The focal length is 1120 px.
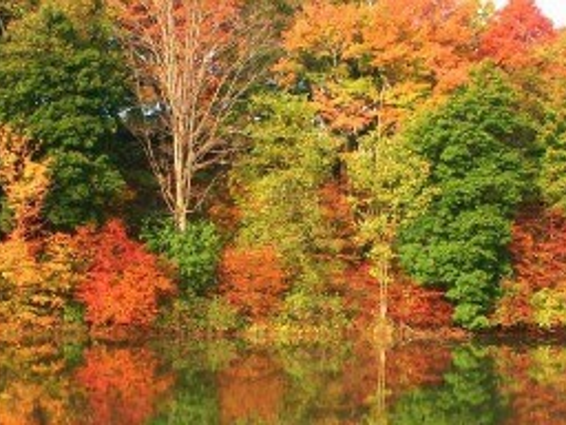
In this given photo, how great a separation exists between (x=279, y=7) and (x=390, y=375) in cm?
2345

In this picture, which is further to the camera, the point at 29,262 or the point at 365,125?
the point at 365,125

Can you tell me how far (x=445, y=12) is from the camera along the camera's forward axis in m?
46.3

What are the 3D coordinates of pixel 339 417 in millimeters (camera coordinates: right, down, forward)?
(1013, 3694, 20395)

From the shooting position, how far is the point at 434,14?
1809 inches

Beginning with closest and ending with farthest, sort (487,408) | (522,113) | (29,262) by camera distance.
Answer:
(487,408) → (29,262) → (522,113)

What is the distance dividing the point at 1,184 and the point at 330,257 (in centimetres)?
1176

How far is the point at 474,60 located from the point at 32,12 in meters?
18.3

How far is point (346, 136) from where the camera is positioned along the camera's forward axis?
44.1 meters

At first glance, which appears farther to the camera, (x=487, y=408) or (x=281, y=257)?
(x=281, y=257)

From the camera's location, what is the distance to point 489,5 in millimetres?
48884

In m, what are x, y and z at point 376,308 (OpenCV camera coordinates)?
(3.31, 3.40, 40.05)

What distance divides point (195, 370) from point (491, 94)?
18212mm

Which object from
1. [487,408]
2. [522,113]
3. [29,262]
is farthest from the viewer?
[522,113]

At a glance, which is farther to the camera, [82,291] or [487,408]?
[82,291]

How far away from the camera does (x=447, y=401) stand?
22.9m

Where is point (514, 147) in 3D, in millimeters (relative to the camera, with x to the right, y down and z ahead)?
(8698, -2461, 42961)

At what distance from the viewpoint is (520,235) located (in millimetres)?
41677

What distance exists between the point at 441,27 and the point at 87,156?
625 inches

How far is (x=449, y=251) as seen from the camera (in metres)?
39.4

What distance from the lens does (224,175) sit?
1751 inches

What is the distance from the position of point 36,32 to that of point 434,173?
14.6m

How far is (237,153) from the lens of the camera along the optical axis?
43.6 metres
